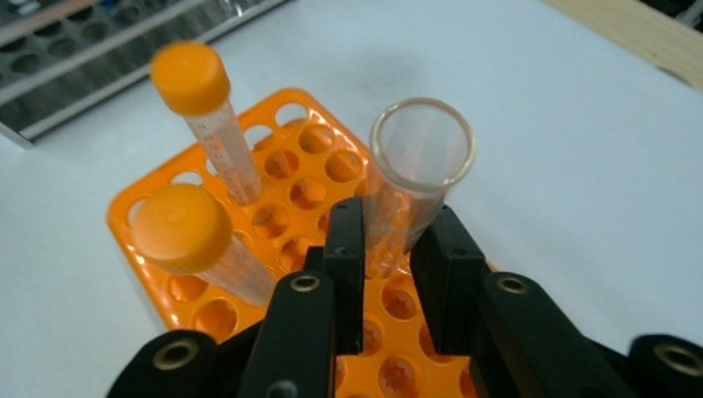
Of the orange rack seen at column 286, row 188 and the point at column 630, row 42, which lies nearer to the camera?
The orange rack seen at column 286, row 188

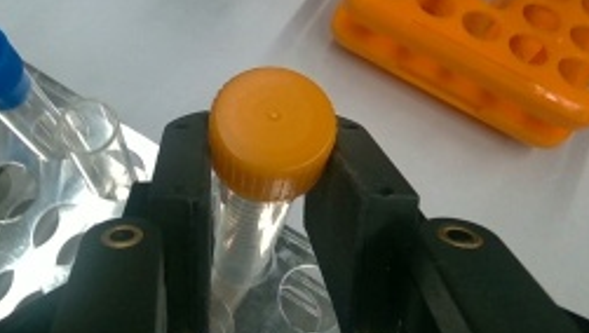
Of the orange screw cap seen at column 273, row 132 and the point at column 15, row 202, which lies nearer to the camera?
The orange screw cap seen at column 273, row 132

